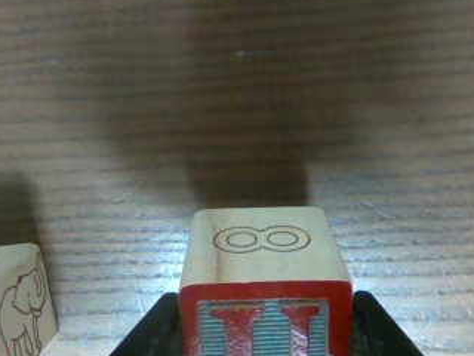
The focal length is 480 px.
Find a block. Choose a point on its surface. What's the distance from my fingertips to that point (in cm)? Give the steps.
Where the fingertips would meet: at (252, 321), depth ≈ 9.5 cm
Block: at (264, 278), depth ≈ 8.0 cm
Ahead = object depth - fingertip depth = 8.0 - 9.5 = -1.5 cm
Right of the fingertips ≈ 0.2 cm
Down from the fingertips ≈ -1.3 cm
Total distance = √(ahead² + right² + down²) = √((-1.5)² + 0.2² + (-1.3)²) = 2.0 cm
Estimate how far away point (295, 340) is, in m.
0.081
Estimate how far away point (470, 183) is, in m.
0.131
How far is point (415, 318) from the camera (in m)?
0.137
